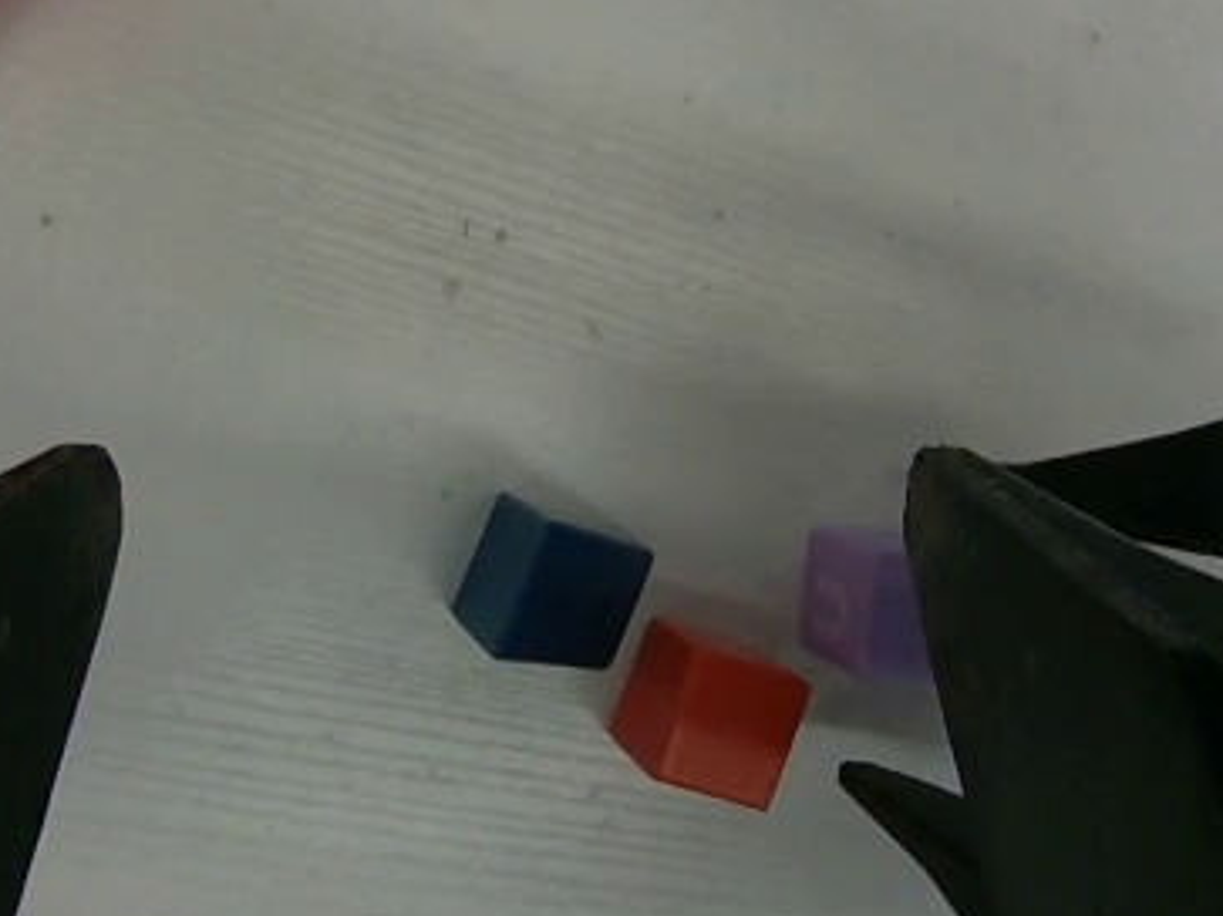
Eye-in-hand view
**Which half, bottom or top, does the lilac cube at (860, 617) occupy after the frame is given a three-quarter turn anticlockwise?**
bottom

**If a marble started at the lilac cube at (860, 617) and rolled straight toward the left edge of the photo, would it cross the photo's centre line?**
yes

